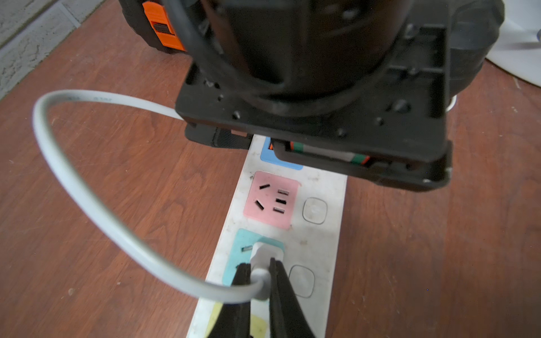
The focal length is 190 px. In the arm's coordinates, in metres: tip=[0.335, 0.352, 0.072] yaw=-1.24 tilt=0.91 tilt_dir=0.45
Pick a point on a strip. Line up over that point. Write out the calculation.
Strip: at (325, 187)
Spot straight below the gripper: (264, 275)
Gap right in the picture ≈ 0.040 m
Gap up in the picture ≈ 0.052 m
Picture right, in the arm's axes = (cos(yaw), sin(yaw)) = (cos(-1.24), sin(-1.24)) = (0.325, -0.946)
Picture up, in the arm's axes = (-sin(yaw), cos(yaw)) = (0.946, 0.325)
Move = gap right × picture right + gap up × picture up = 0.040 × (0.325, -0.946) + 0.052 × (0.946, 0.325) = (0.062, -0.021) m
New position = tip + move = (0.335, 0.352) + (0.062, -0.021) = (0.397, 0.331) m
Length of the move = √(0.062² + (-0.021)²) = 0.065 m
Lined up before moving (within 0.02 m)? 0.065 ≥ 0.02, so no
